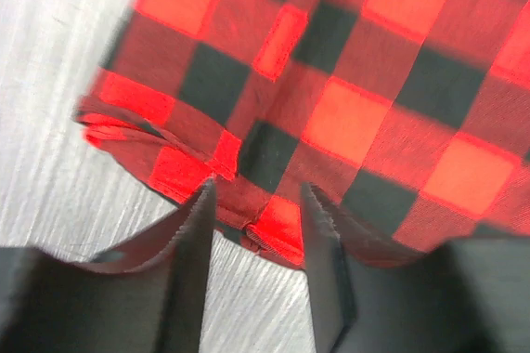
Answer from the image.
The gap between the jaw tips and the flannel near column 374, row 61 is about 11.0 cm.
